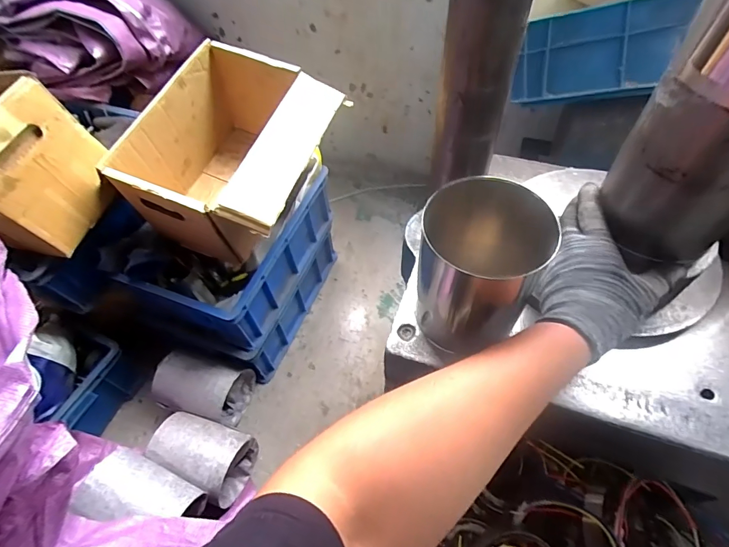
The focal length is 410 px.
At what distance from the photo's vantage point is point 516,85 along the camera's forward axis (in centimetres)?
64.2

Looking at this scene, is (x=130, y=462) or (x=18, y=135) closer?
(x=18, y=135)

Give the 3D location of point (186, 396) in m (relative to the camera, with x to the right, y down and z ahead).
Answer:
(-0.353, 0.242, 0.814)

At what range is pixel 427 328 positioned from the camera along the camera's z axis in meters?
0.49

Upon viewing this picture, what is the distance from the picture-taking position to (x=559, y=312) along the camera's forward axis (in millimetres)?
389

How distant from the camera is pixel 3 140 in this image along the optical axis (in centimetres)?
57.6

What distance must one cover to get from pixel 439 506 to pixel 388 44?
1032 mm

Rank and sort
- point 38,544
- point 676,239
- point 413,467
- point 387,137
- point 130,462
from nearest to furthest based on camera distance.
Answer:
point 413,467 → point 676,239 → point 38,544 → point 130,462 → point 387,137

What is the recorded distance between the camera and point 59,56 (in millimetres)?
859

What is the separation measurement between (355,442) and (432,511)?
0.07 m

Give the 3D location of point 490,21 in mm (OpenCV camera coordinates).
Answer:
(100, -199, 317)

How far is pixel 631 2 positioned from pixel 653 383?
0.50 metres

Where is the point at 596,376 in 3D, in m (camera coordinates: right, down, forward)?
(0.258, 0.114, 0.451)

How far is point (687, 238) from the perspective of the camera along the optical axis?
15.28 inches

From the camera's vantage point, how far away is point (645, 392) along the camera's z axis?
435mm

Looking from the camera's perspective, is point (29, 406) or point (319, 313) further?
point (319, 313)

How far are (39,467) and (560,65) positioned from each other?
87.8cm

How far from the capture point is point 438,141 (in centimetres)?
43.2

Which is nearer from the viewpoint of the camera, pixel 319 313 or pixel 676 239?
pixel 676 239

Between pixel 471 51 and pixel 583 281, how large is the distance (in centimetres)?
23.4

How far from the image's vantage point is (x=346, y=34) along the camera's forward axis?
100.3 centimetres

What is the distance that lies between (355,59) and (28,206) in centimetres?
79.1

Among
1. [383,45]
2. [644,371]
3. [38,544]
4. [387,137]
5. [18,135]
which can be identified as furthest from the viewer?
[387,137]
